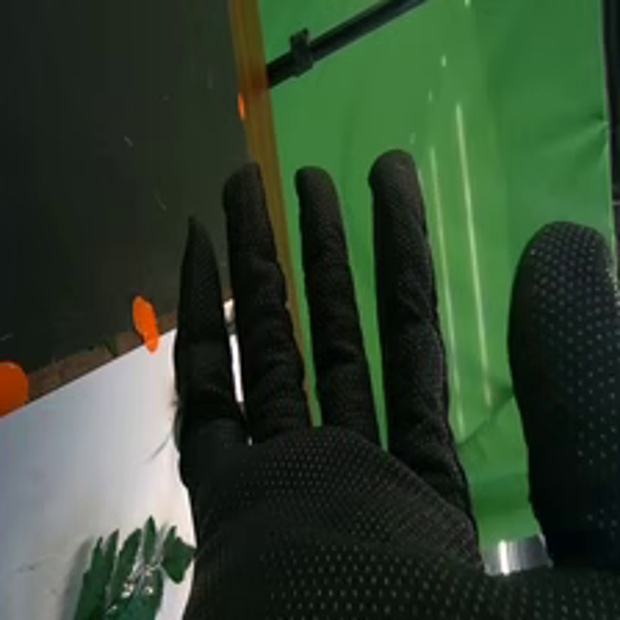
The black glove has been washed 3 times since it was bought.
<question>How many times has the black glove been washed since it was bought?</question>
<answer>The black glove has been washed 3 times.</answer>
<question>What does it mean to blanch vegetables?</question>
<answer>It means boiling them briefly and then cooling them quickly in ice water.</answer>
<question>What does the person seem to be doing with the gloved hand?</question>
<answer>Holding it open</answer>
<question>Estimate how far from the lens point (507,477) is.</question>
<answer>1.178m</answer>
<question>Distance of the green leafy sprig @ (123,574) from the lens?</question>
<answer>0.150m</answer>
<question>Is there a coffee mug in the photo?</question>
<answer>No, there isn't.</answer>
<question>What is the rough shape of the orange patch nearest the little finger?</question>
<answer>Oval</answer>
